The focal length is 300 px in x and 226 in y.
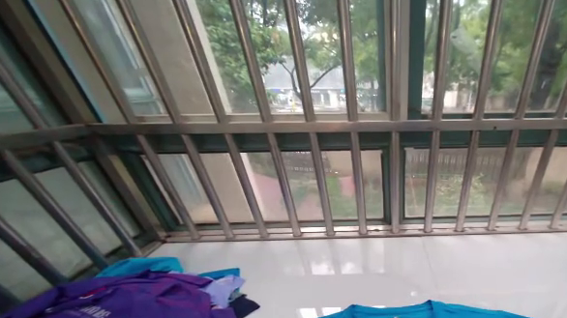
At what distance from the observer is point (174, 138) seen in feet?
3.003

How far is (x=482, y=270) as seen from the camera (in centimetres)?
83.6

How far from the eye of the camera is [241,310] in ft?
2.027

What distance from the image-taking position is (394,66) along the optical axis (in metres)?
0.681

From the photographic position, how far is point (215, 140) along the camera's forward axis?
92.9cm

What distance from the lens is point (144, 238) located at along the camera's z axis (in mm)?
1069

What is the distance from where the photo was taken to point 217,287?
687 mm

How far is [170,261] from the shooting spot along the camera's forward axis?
0.827 meters
